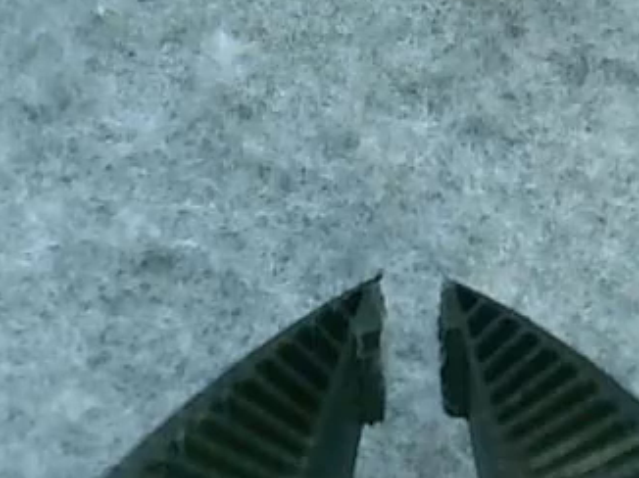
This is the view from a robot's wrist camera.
| the surface at column 138, row 200–the surface at column 51, row 306 distance | 2.1 centimeters |
| viewer distance to the surface at column 249, row 51 | 14.0 centimeters |
| measured depth of the surface at column 202, row 320 | 14.1 centimeters |
| camera range to the surface at column 51, row 306 | 14.7 centimeters |
| the surface at column 636, row 18 → the surface at column 455, row 451 length | 7.1 centimeters |
| the surface at column 636, row 18 z-depth | 12.7 centimeters |
| the surface at column 202, row 320 / the surface at column 249, row 51 distance | 4.2 centimeters |
| lens-to-surface at column 138, row 200 distance | 14.4 centimeters |
